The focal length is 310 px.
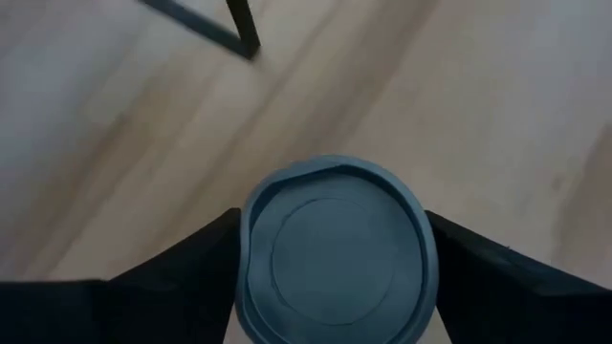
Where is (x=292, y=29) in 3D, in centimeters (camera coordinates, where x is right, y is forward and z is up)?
(-0.9, 18.0, 8.5)

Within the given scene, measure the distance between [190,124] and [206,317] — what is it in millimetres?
121

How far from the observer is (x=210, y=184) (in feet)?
0.523

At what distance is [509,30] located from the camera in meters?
0.176

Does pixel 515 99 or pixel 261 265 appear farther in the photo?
pixel 515 99

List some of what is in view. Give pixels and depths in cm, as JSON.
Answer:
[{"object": "black shelf leg", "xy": [239, 23], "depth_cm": 15.4}]

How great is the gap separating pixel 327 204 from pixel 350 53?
113 mm

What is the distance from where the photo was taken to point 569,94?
0.544ft

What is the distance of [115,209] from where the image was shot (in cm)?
15.8

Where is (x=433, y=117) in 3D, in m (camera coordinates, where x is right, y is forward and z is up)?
(0.067, 0.165, 0.031)

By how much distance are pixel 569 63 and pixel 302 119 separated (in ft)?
0.497

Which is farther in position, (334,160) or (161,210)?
(161,210)

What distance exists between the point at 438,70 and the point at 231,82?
0.115 m

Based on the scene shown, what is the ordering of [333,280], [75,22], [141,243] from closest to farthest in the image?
[333,280] → [141,243] → [75,22]

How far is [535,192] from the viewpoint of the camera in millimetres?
154

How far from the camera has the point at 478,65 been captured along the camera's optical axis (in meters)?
0.171

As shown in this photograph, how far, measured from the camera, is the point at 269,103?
16.9 cm

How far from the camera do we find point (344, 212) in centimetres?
9.4
